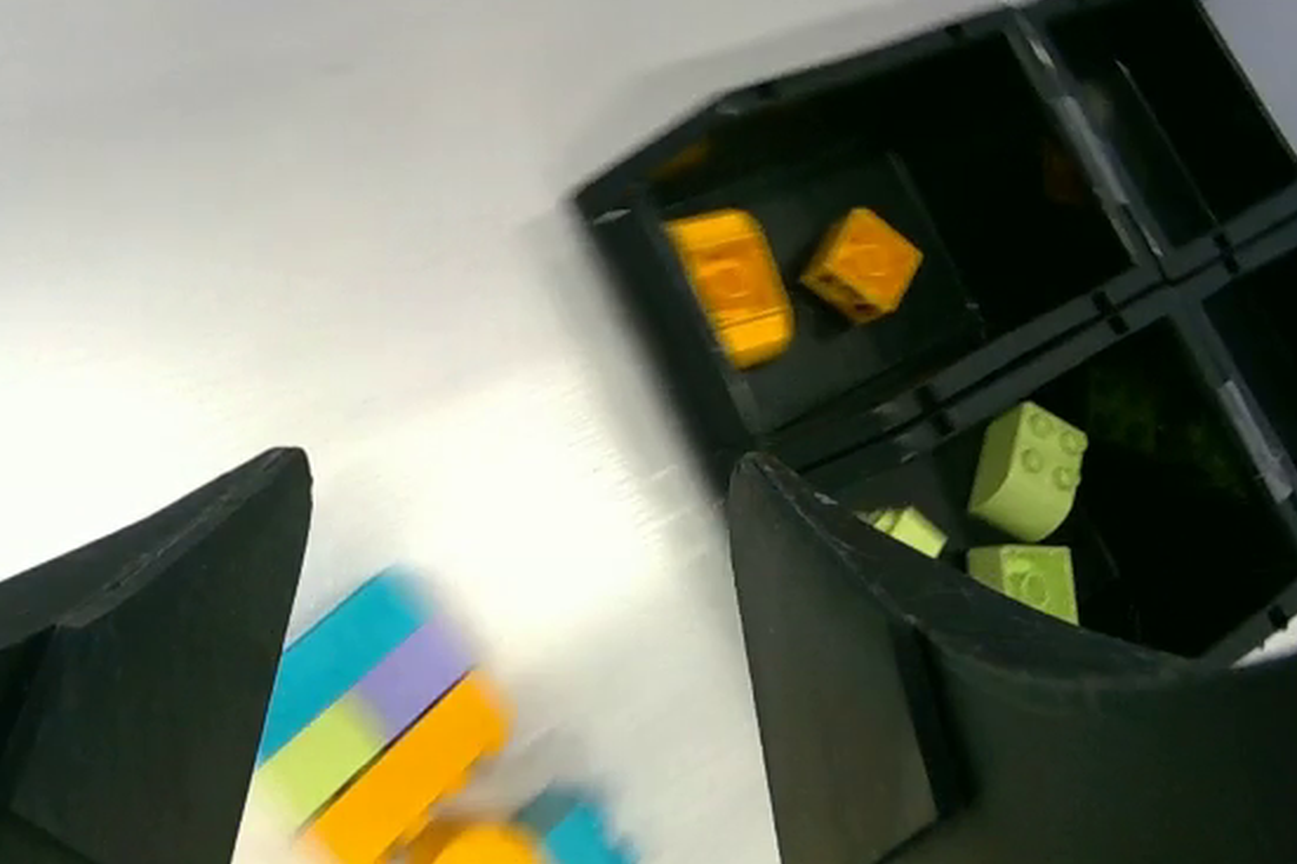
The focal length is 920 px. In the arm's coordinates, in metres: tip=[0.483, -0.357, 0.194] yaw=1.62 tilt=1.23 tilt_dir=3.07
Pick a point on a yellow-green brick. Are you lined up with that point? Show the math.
Yellow-green brick: at (344, 740)
Going straight down, the gripper lands at: (365, 572)
Offset right in the picture ≈ -0.006 m
Offset up in the picture ≈ -0.049 m
Picture right, in the arm's axes = (cos(yaw), sin(yaw)) = (cos(1.62), sin(1.62)) = (-0.049, 0.999)
Picture up, in the arm's axes = (-sin(yaw), cos(yaw)) = (-0.999, -0.049)
Move = offset right · picture right + offset up · picture up = -0.006 · (-0.049, 0.999) + (-0.049) · (-0.999, -0.049) = (0.049, -0.004) m
Target = tip + move = (0.483, -0.357) + (0.049, -0.004) = (0.532, -0.361) m
Distance to move = √(0.049² + (-0.004)²) = 0.049 m
Lined up (within 0.02 m)? 0.049 ≥ 0.02, so no
